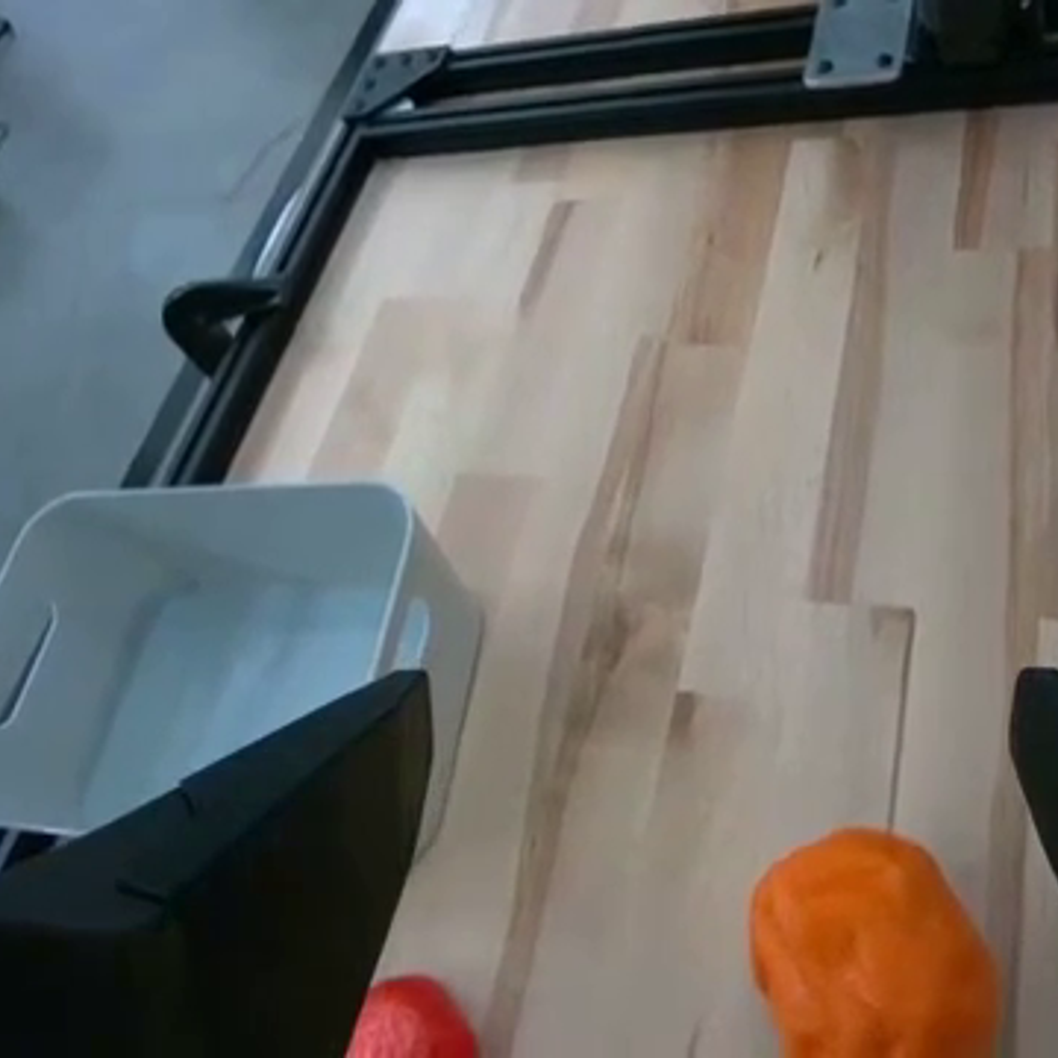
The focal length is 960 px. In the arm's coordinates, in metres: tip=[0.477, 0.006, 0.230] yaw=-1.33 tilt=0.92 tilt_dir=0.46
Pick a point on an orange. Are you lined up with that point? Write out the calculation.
Orange: pixel (874, 938)
Where the gripper would land if it went straight down: (862, 934)
Gap right in the image ~ 0.003 m
Gap up in the image ~ -0.001 m
Image right, in the arm's axes = (cos(yaw), sin(yaw)) = (cos(-1.33), sin(-1.33)) = (0.238, -0.971)
Image up, in the arm's axes = (-sin(yaw), cos(yaw)) = (0.971, 0.238)
Move = gap right * image right + gap up * image up = 0.003 * (0.238, -0.971) + (-0.001) * (0.971, 0.238) = (0.000, -0.003) m
Goal = tip + move = (0.477, 0.006) + (0.000, -0.003) = (0.477, 0.003) m
Length of the move = sqrt(0.000**2 + (-0.003)**2) = 0.003 m
Lined up (within 0.02 m)? 0.003 < 0.02, so yes
